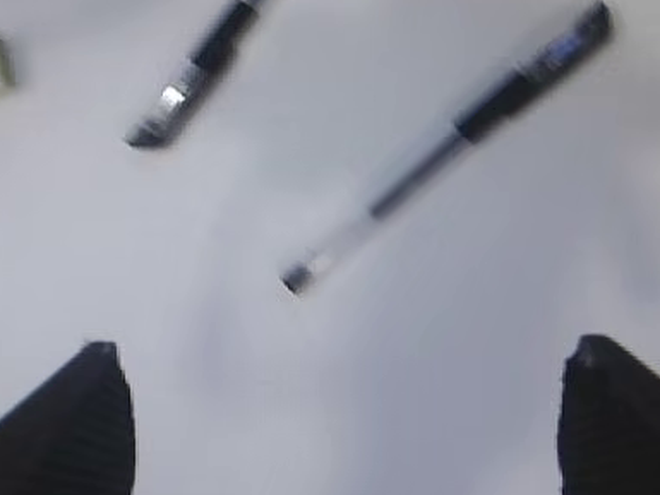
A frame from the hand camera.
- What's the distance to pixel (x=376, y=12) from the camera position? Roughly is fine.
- about 31 cm
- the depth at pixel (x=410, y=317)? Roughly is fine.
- about 30 cm
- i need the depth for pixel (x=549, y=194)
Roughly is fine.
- about 30 cm
